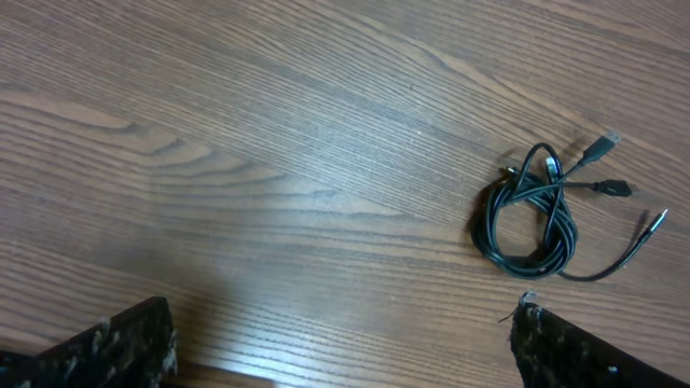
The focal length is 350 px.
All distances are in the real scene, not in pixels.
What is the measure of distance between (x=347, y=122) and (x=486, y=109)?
14.5 cm

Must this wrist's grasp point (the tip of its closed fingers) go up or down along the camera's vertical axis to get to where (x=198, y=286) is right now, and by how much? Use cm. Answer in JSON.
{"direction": "down", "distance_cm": 4.6}

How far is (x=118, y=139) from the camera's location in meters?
0.29

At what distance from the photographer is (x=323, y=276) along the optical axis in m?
0.33

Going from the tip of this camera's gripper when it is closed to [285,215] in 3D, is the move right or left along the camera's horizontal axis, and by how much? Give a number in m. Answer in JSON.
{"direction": "left", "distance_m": 0.054}

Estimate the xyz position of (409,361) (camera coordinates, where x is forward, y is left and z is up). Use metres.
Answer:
(0.345, -0.062, -0.165)

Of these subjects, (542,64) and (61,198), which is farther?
(542,64)

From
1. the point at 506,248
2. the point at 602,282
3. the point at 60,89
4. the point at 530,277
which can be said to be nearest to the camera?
the point at 60,89

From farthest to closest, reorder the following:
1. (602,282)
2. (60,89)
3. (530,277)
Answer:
(602,282), (530,277), (60,89)

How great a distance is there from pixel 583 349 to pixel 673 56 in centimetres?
50.3

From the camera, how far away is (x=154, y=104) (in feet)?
0.97

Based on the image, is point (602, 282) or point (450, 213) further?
point (602, 282)

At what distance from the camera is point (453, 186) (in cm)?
34.9

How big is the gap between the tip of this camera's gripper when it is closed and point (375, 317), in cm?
25.8

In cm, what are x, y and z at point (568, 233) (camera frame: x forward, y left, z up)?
(34.8, -22.3, -3.9)

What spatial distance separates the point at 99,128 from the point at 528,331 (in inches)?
13.07

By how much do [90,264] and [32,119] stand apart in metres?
0.12

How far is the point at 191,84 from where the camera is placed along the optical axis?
0.30 m

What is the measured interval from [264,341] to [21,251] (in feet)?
0.69

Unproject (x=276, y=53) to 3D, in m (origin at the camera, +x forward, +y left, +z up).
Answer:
(0.314, 0.062, 0.127)

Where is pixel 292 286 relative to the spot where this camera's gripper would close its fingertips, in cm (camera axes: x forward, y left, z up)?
(22.6, 4.8, -5.0)

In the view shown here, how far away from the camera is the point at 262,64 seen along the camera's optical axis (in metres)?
0.31

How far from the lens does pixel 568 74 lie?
0.37m

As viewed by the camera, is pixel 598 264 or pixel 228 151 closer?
pixel 228 151

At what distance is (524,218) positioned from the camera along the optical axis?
0.37m

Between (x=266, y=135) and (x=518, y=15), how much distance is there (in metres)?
0.28

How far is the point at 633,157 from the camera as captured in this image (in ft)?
1.28
